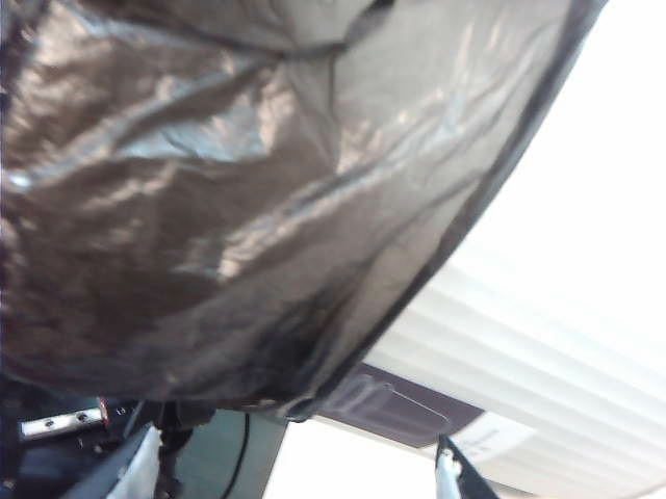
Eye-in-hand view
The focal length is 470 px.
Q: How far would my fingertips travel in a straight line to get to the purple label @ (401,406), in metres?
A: Close to 0.083 metres.
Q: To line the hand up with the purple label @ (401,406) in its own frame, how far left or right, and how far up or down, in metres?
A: Go 0.030 metres right and 0.056 metres down.
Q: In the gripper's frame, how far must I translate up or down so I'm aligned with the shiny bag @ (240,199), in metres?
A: It's 0.041 metres up in the gripper's frame.
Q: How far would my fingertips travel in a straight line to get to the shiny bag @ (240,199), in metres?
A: Close to 0.048 metres.
